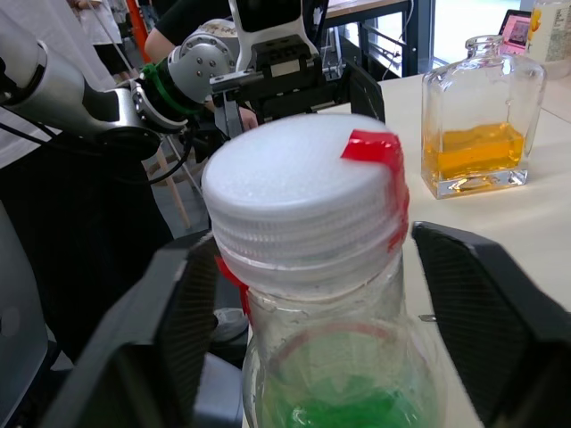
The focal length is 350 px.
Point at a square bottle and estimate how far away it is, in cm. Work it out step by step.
Pixel: (482, 117)
Edge pixels: (483, 36), (483, 191)
Size in pixels = 191 - 36 = 155 px
Physical size: about 14.8 cm
Depth = focal length * physical size / size in pixels = 350 * 14.8 / 155 = 33.4 cm
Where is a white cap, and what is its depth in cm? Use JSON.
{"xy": [303, 193], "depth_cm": 6.2}
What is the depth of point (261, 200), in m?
0.064
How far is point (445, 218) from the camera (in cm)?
34.0
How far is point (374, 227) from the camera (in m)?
0.068
